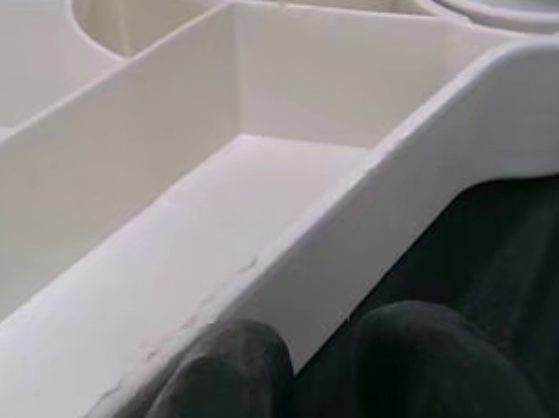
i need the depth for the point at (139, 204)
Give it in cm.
16.3 centimetres
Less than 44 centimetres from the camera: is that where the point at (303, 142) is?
yes
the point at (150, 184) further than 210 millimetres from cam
no
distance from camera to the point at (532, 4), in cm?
15.7 centimetres
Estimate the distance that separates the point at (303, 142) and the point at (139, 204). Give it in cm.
4.4 centimetres
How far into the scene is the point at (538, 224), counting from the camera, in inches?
6.1 inches
